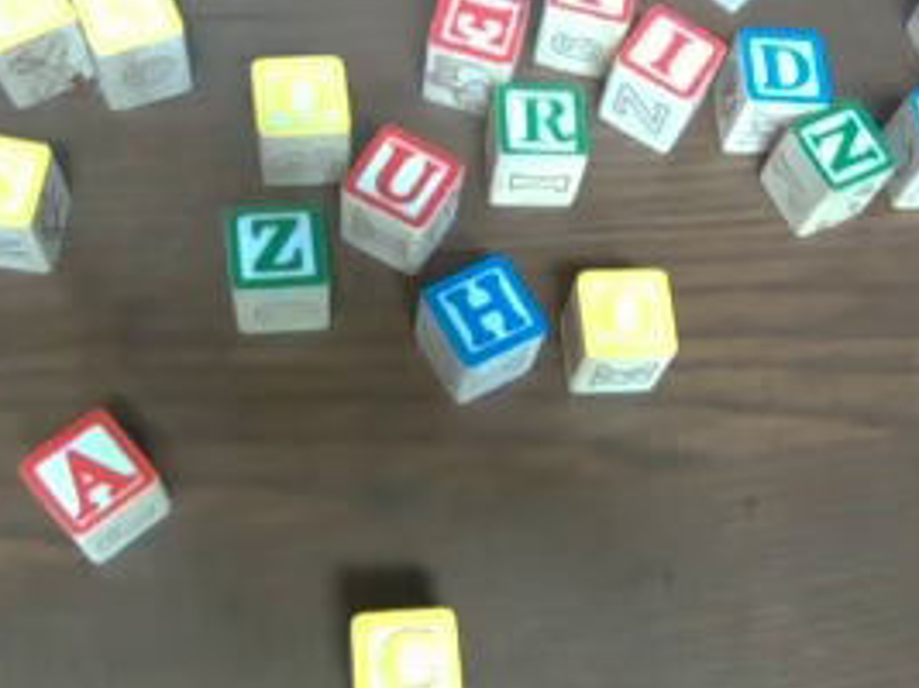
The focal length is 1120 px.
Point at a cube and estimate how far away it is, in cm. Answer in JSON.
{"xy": [25, 25], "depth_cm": 35.8}
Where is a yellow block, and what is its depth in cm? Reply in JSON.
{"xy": [407, 679], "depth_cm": 31.1}
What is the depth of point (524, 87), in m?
0.373
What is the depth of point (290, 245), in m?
0.346
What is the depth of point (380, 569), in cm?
35.1
